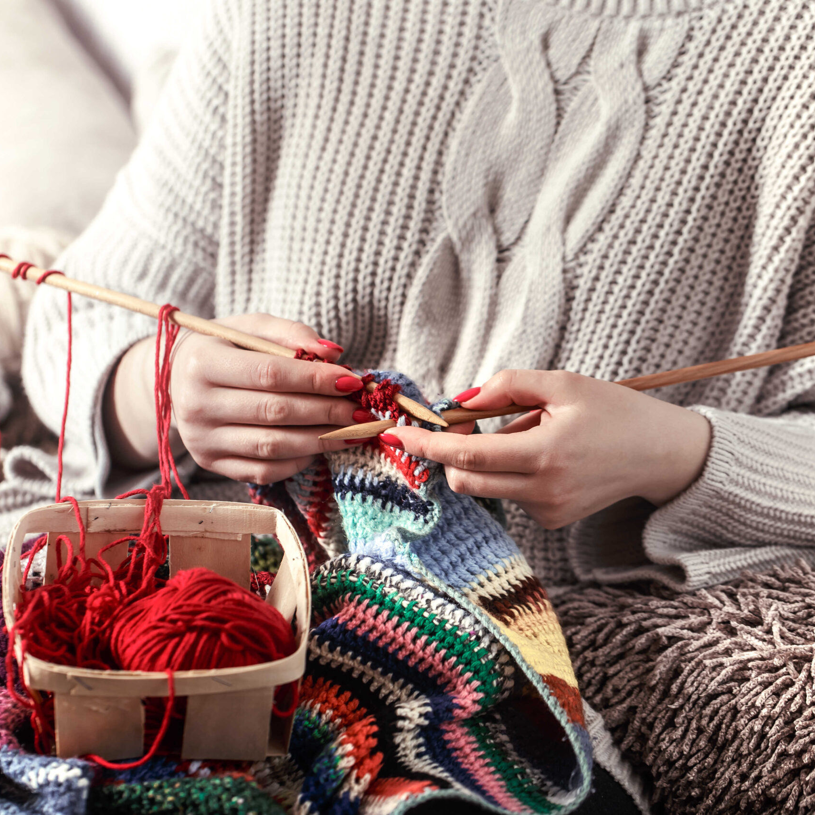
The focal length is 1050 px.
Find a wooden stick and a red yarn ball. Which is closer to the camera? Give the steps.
Wooden stick: at (700, 370), depth ≈ 59.1 cm
Red yarn ball: at (197, 627), depth ≈ 47.1 cm
Depths: 47.1 < 59.1
Answer: red yarn ball
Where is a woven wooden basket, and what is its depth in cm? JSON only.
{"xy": [206, 693], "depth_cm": 45.2}
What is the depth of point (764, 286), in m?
0.70
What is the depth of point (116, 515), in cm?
56.1
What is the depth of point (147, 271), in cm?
77.8
